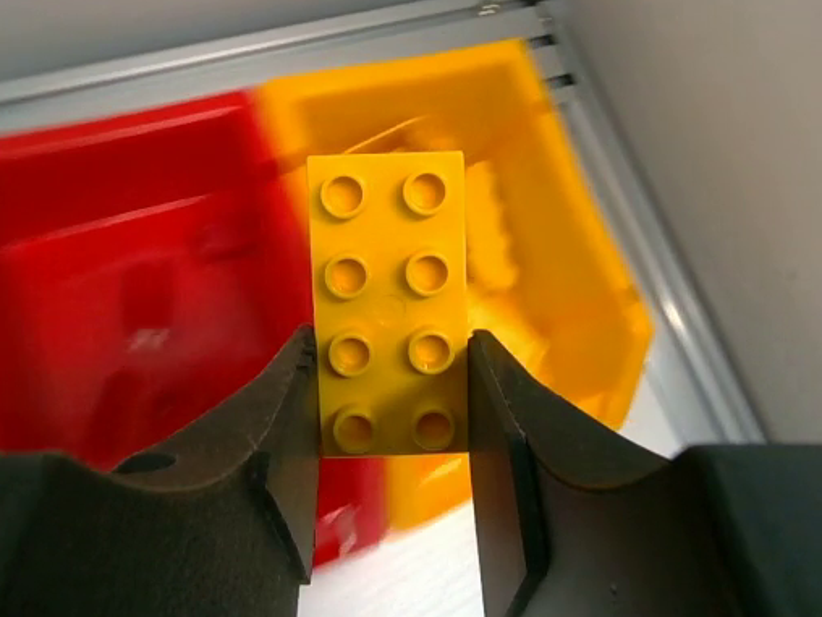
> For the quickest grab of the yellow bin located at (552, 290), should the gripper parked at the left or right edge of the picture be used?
Right
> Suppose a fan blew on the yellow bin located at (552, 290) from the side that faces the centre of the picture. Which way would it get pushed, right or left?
Right
